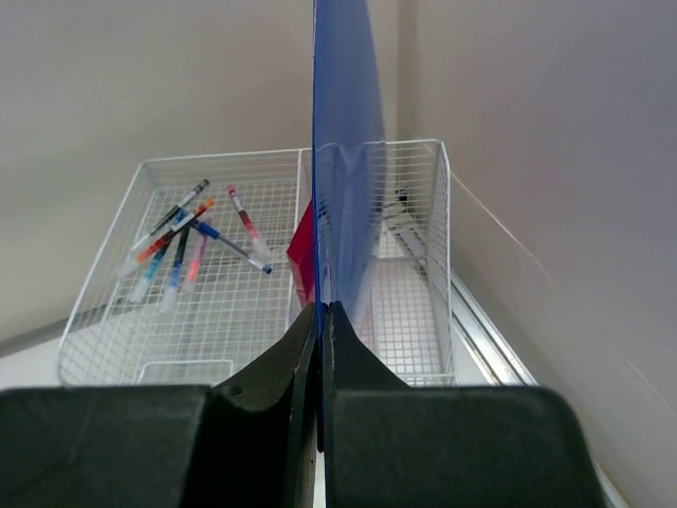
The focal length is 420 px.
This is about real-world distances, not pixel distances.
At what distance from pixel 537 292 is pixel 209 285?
1.354ft

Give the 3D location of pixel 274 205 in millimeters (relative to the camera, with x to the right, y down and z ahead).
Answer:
(-87, -67, 553)

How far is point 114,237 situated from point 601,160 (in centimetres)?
52.0

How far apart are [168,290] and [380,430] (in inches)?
18.54

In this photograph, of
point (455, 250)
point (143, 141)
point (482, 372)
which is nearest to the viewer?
point (143, 141)

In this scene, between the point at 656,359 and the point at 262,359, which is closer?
the point at 262,359

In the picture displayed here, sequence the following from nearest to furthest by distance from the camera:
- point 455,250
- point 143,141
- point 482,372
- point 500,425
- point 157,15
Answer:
point 500,425 < point 157,15 < point 143,141 < point 482,372 < point 455,250

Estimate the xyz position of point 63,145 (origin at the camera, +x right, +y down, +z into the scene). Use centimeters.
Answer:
(-34.3, -13.8, 51.2)

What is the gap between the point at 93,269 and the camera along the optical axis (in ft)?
1.44

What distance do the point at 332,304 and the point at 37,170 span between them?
55.2 centimetres

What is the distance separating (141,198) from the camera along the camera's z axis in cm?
54.7

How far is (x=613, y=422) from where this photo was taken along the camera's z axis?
493mm

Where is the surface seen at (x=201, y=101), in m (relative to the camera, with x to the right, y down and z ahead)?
(-0.181, -0.203, 0.542)

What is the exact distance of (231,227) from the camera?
0.52m

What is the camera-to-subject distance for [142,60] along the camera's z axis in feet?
1.57

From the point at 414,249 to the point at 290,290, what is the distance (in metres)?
0.35

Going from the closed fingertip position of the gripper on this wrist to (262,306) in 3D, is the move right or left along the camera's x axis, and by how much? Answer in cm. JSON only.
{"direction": "left", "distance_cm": 7.9}

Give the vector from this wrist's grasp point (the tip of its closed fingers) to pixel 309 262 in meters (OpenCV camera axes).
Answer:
(-0.021, -0.014, 0.204)

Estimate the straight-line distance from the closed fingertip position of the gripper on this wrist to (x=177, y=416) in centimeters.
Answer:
11.7

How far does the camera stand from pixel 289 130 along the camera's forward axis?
62.7 centimetres

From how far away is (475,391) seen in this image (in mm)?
33

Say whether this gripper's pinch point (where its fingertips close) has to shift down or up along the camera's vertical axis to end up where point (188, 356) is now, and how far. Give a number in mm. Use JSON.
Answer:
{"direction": "down", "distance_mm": 81}

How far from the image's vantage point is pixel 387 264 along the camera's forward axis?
28.75 inches

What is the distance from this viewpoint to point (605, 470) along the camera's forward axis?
53.7 centimetres

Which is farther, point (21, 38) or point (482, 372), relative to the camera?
point (482, 372)

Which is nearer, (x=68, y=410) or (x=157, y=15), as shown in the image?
(x=68, y=410)

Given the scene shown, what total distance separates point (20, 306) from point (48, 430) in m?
0.80
